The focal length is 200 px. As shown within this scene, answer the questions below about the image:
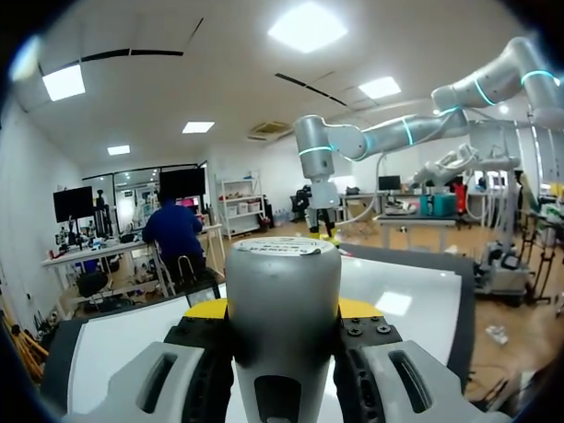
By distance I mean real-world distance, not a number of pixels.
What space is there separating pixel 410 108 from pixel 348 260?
13.053 ft

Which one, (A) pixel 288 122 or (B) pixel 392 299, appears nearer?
(B) pixel 392 299

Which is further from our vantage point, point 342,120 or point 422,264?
point 342,120

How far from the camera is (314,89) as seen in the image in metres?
2.670

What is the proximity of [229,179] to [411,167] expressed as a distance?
4.726 meters

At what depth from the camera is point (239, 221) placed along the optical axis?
202.48 inches

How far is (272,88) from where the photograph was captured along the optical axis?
2543 millimetres

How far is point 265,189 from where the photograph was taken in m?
5.588

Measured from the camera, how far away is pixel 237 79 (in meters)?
2.181

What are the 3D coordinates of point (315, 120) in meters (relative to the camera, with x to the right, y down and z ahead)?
(0.097, -0.270, 0.525)

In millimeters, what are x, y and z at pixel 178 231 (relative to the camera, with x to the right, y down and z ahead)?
(-897, 170, 1514)

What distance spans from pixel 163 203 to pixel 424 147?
519.4 cm

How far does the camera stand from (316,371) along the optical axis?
0.223 feet

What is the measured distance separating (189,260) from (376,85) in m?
3.459

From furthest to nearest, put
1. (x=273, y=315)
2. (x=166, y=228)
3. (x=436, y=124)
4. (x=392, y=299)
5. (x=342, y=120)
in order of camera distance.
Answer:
(x=342, y=120)
(x=166, y=228)
(x=436, y=124)
(x=392, y=299)
(x=273, y=315)

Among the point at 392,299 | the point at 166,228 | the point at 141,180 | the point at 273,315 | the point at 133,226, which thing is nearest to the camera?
the point at 273,315

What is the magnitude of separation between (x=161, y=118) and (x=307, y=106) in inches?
107.58

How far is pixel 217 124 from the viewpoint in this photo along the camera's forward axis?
3.654m

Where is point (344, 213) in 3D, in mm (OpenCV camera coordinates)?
(1622, 44, 4919)

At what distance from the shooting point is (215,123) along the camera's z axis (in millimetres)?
3553

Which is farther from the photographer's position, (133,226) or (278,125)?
(278,125)

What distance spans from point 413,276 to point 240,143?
5420 mm

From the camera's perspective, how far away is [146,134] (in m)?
3.142
